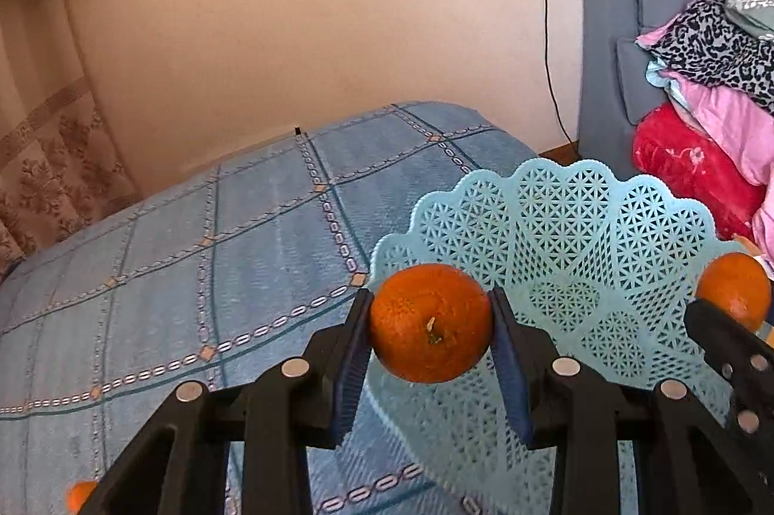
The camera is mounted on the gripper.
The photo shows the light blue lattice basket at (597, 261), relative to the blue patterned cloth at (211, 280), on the right.
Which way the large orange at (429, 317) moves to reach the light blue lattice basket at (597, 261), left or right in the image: right.
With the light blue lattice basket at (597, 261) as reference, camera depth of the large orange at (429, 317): closer.
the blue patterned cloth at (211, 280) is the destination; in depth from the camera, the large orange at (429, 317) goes farther
